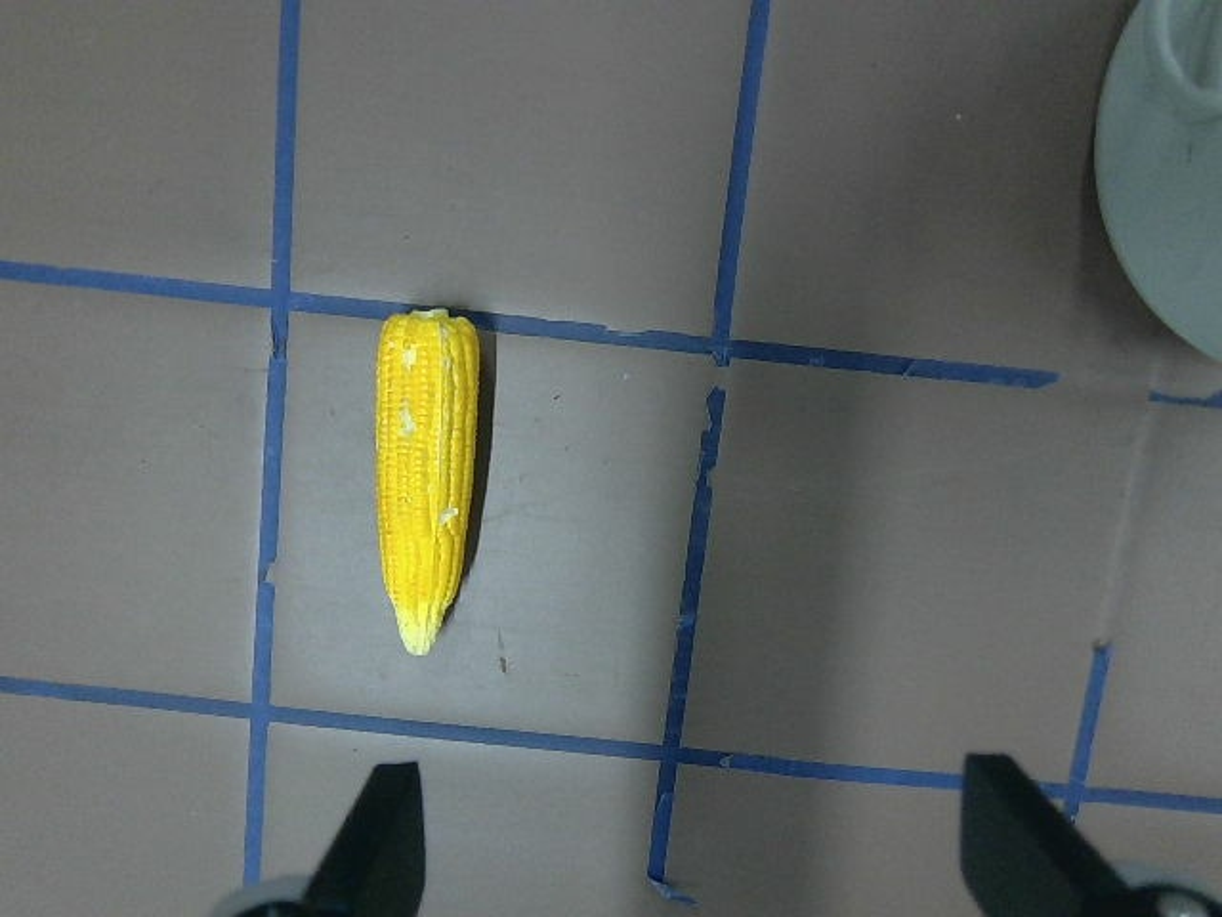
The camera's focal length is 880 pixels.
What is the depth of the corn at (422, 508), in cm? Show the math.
True span ~ 18.8 cm
Endpoints: (417, 654), (429, 312)
Span in the image = sqrt((429 - 417)**2 + (654 - 312)**2) = 342 px
Distance from the camera = focal length * true span / span in the image = 880 * 18.8 / 342 = 48.4 cm
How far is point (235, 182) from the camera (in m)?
0.47
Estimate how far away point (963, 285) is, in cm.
47.3
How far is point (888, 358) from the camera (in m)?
0.48
